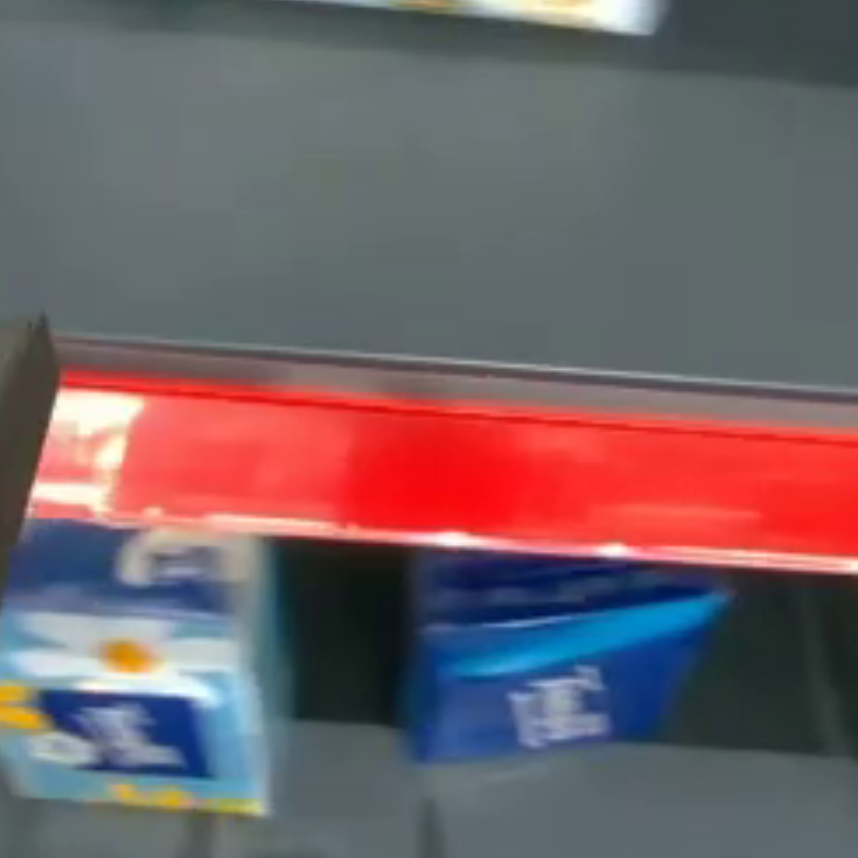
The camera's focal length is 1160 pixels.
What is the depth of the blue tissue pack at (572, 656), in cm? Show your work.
Physical size ~ 14.8 cm
Edges: (414, 656), (698, 656)
Apparent size = 698 - 414 = 284 px
Distance = focal length * physical size / apparent size = 1160 * 14.8 / 284 = 60.5 cm
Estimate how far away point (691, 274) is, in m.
0.317
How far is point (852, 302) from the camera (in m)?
0.313
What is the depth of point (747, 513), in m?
0.284
